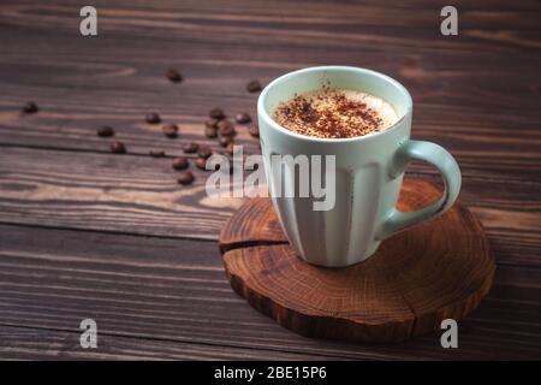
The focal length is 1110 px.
Estimate how far from the lens the wooden tree slice coaster at pixel (364, 286) is. [metres]
0.631 metres
So how far away from us is the ceramic mug at pixel (354, 170) in this picture in metres?
0.599 metres
I'd like the distance from the camera to the mug rim at pixel (338, 140). [metres]
0.590 metres
From the camera's point of view, is point (219, 111) or point (453, 229) farther away?
point (219, 111)
Could you estimate how far point (244, 141) is from the camera in metres?
0.799 metres
Is point (229, 137) more than 0.6 metres from where the picture was taken? (Y/N)
Y
Based on this photo, what's the distance between the wooden tree slice coaster at pixel (364, 286) and the mug rim at pixel (338, 140) in metres?
0.093 metres
Estimate the real-world distance between point (244, 141) and the ceramic mug at pixel (354, 170). [metres]
0.211 metres
